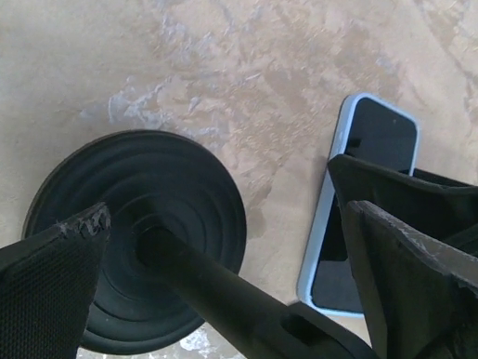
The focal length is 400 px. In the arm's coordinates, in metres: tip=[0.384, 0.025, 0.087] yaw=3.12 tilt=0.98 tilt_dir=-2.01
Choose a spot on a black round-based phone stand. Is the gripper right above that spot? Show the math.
Black round-based phone stand: at (173, 186)
Where the gripper would land: (172, 195)
Gap right in the image ~ 0.001 m
Gap up in the image ~ 0.004 m
Image right, in the arm's axes = (cos(yaw), sin(yaw)) = (cos(3.12), sin(3.12)) = (-1.000, 0.022)
Image up, in the arm's axes = (-sin(yaw), cos(yaw)) = (-0.022, -1.000)
Move = gap right * image right + gap up * image up = 0.001 * (-1.000, 0.022) + 0.004 * (-0.022, -1.000) = (-0.001, -0.004) m
New position = tip + move = (0.384, 0.025) + (-0.001, -0.004) = (0.383, 0.021) m
Distance to move = sqrt((-0.001)**2 + (-0.004)**2) = 0.004 m
Lined up (within 0.02 m)? 0.004 < 0.02, so yes
